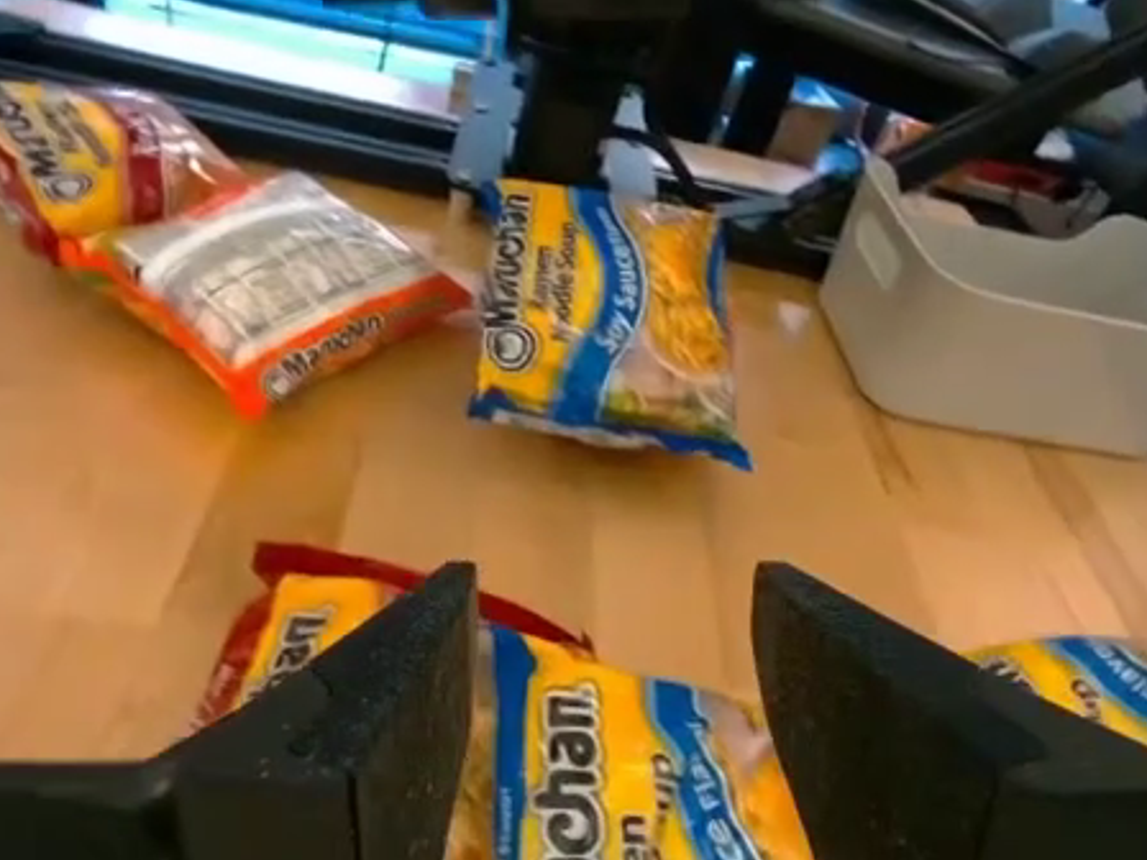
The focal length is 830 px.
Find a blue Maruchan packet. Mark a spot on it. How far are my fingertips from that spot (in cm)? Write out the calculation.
Where the fingertips would meet: at (612, 593), depth ≈ 11.0 cm
Blue Maruchan packet: at (605, 372), depth ≈ 32.2 cm
Ahead = object depth − fingertip depth = 32.2 − 11.0 = 21.2 cm
Right of the fingertips ≈ 1.7 cm
Down from the fingertips ≈ -4.9 cm
Total distance = √(ahead² + right² + down²) = √(21.2² + 1.7² + (-4.9)²) = 21.8 cm
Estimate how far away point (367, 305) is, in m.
0.34
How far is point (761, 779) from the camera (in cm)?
22.2
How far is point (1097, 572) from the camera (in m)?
0.37
